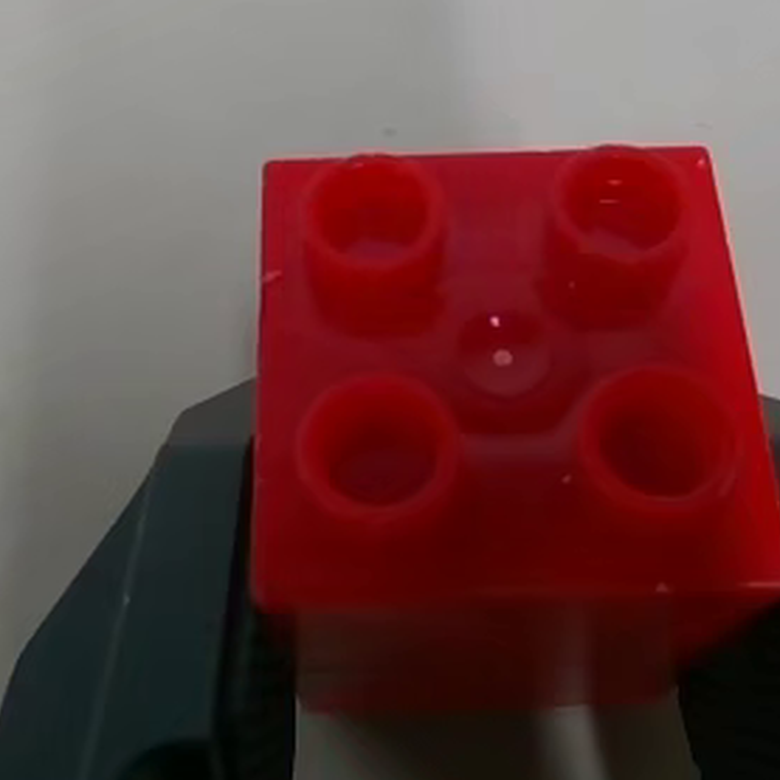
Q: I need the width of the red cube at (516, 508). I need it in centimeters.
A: I'd estimate 3 centimeters.
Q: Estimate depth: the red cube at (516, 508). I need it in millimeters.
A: Around 65 millimeters.
